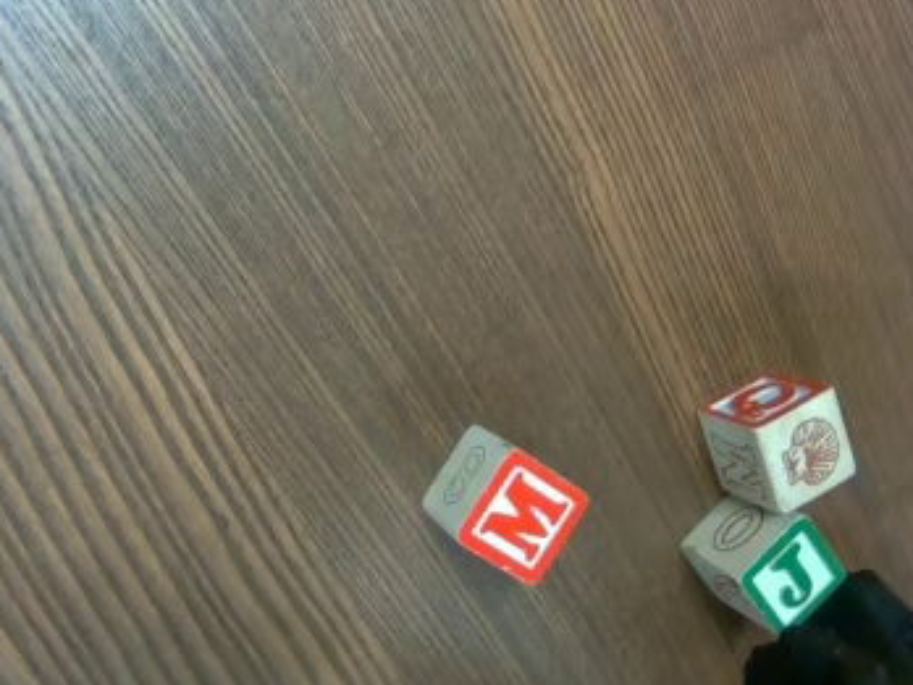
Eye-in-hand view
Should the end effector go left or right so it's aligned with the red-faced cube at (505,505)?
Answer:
Right
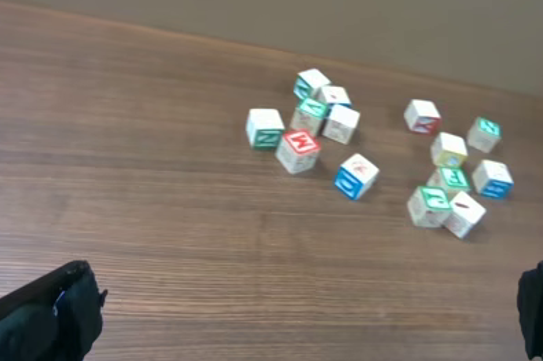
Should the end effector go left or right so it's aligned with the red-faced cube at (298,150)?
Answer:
Left
